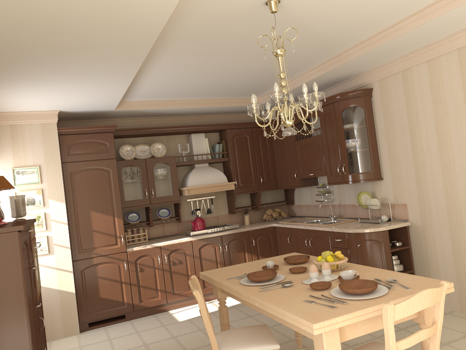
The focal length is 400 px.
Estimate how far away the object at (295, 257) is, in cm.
311.8
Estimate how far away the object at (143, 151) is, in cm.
540.3
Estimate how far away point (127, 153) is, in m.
5.24
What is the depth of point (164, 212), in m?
5.42
